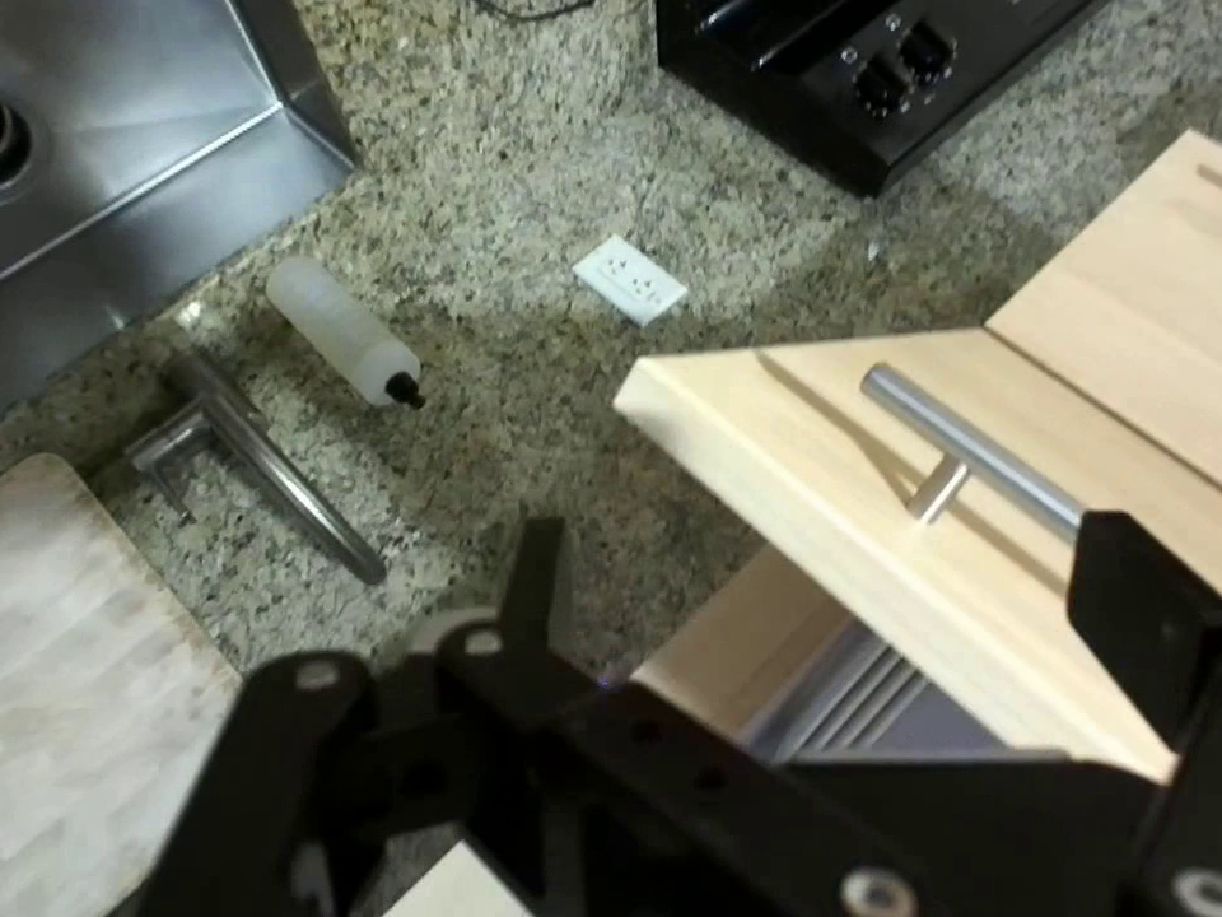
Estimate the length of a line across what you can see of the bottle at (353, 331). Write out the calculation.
True size ≈ 6.1 cm
Opposite edges: (326, 359), (371, 314)
Size in pixels = sqrt((371 - 326)^2 + (359 - 314)^2) = 64 px
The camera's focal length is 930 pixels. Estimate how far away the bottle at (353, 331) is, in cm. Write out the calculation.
Distance from the camera = focal length * true size / size in pixels = 930 * 6.1 / 64 = 88.6 cm
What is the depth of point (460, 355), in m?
0.96
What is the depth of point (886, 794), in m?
0.09
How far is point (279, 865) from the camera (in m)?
0.08
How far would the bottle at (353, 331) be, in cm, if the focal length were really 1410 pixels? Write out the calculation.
Distance from the camera = focal length * true size / size in pixels = 1410 * 6.1 / 64 = 134.4 cm
